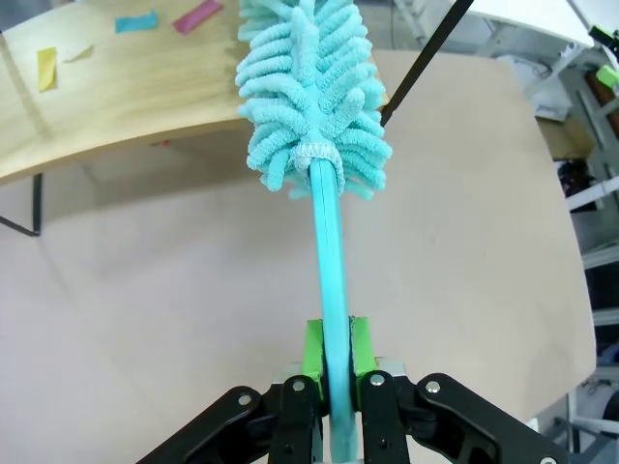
Could you estimate how far the yellow scrap located at (47, 68) is from the camera?
A. 34.2 cm B. 14.7 cm C. 22.4 cm
C
Tell me whether the teal duster located at (314, 87) is closer to the camera than the shelf located at (117, 97).
A. Yes B. No
A
Tell me: pixel (27, 115) or the blue scrap located at (136, 21), which is nearer the camera?
A. pixel (27, 115) B. the blue scrap located at (136, 21)
A
